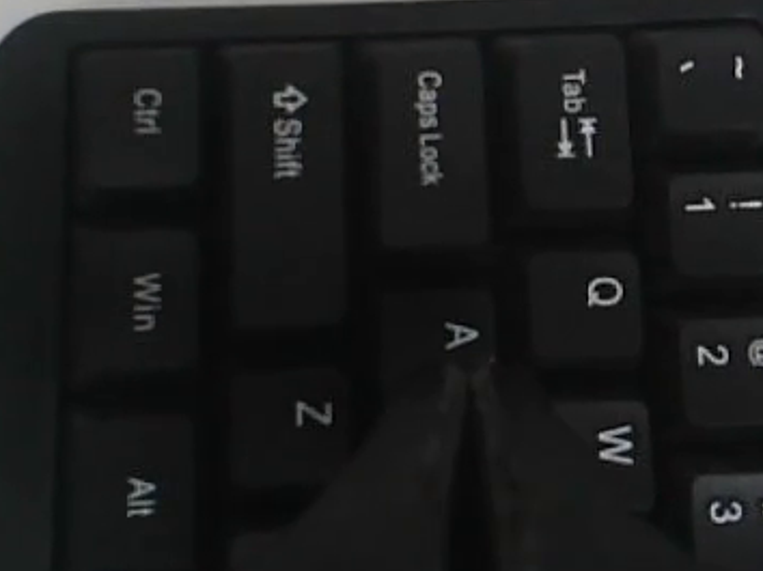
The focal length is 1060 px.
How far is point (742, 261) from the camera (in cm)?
13.5
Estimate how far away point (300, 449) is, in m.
0.131
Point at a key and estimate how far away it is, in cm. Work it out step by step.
Location: (285, 145)
Opposite edges: (282, 46), (288, 328)
Size in the image = sqrt((288 - 282)^2 + (328 - 46)^2) = 282 px
Actual size: about 3.7 cm
Distance = focal length * actual size / size in the image = 1060 * 3.7 / 282 = 13.9 cm
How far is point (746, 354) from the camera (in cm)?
13.3
